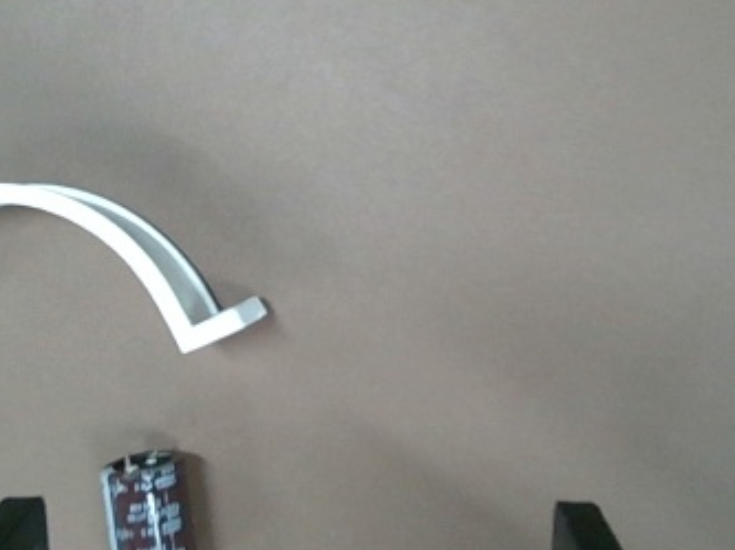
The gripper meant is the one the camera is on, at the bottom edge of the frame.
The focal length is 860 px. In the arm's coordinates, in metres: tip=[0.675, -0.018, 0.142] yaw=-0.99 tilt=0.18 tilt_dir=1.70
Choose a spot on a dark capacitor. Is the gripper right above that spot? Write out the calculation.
Dark capacitor: pixel (153, 524)
Where the gripper would land: (393, 392)
Gap right in the picture ~ -0.083 m
Gap up in the picture ~ -0.043 m
Picture right, in the arm's axes = (cos(yaw), sin(yaw)) = (cos(-0.99), sin(-0.99)) = (0.549, -0.836)
Picture up, in the arm's axes = (-sin(yaw), cos(yaw)) = (0.836, 0.549)
Move = gap right * picture right + gap up * picture up = -0.083 * (0.549, -0.836) + (-0.043) * (0.836, 0.549) = (-0.082, 0.046) m
Target = tip + move = (0.675, -0.018) + (-0.082, 0.046) = (0.593, 0.028) m
Length of the move = sqrt((-0.082)**2 + 0.046**2) = 0.094 m
Lined up (within 0.02 m)? 0.094 >= 0.02, so no
